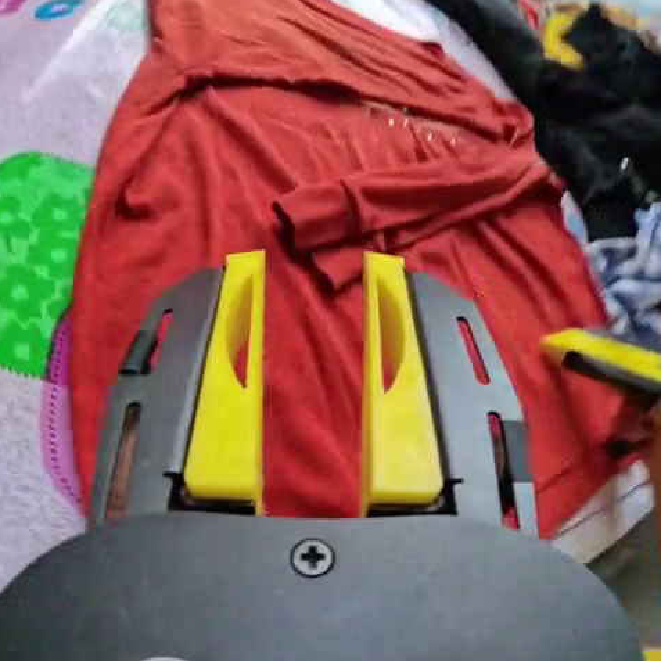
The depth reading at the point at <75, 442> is 20.7cm.
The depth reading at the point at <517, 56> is 72.4cm.
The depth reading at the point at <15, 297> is 20.0cm.
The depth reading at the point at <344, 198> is 33.8cm.
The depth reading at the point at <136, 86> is 27.2cm.
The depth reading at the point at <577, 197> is 71.3cm.
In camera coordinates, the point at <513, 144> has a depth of 61.5cm.
